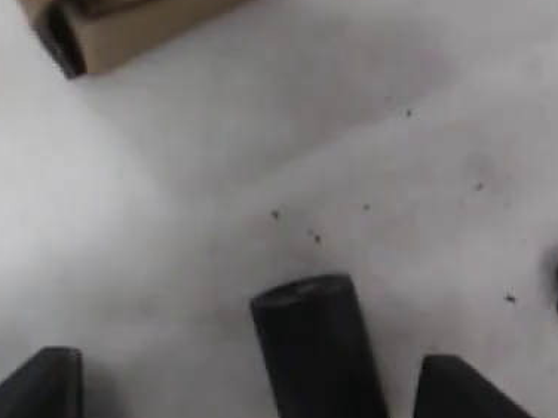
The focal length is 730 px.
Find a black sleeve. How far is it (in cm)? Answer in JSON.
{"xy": [327, 392], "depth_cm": 11.9}
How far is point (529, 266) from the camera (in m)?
0.15
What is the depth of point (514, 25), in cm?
14.5
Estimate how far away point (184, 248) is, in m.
0.14
